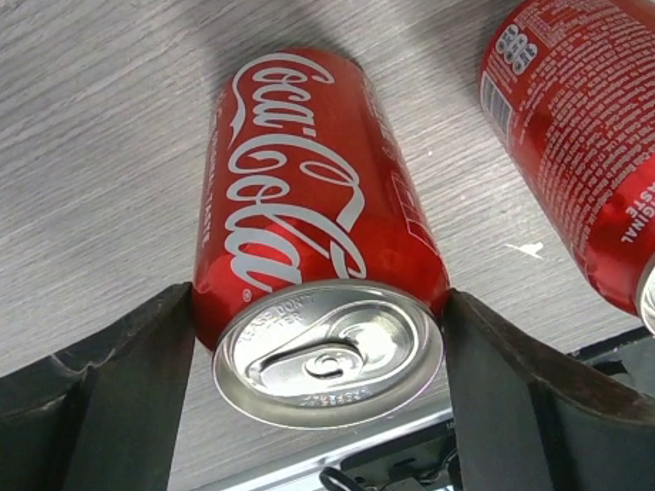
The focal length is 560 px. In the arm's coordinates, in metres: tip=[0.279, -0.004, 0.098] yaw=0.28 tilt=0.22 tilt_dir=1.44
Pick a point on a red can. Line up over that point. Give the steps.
Red can: at (635, 123)
Spot straight below the gripper: (316, 295)
Offset right in the image ≈ 0.074 m
Offset up in the image ≈ 0.047 m
Image right, in the arm's axes = (cos(yaw), sin(yaw)) = (cos(0.28), sin(0.28)) = (0.961, 0.276)
Image up, in the arm's axes = (-sin(yaw), cos(yaw)) = (-0.276, 0.961)
Move = offset right × image right + offset up × image up = 0.074 × (0.961, 0.276) + 0.047 × (-0.276, 0.961) = (0.058, 0.066) m
New position = tip + move = (0.279, -0.004) + (0.058, 0.066) = (0.337, 0.062) m
Distance to move = √(0.058² + 0.066²) = 0.088 m
Lined up before moving (within 0.02 m)? 0.088 ≥ 0.02, so no
